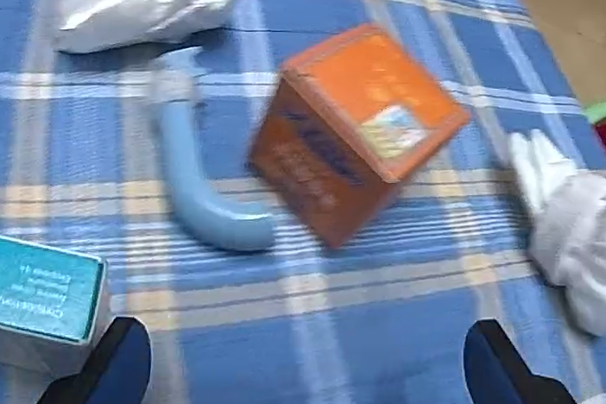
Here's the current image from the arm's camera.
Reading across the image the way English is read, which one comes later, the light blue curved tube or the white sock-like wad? the white sock-like wad
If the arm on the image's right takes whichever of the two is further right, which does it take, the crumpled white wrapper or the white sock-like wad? the white sock-like wad
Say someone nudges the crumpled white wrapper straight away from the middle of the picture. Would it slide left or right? left
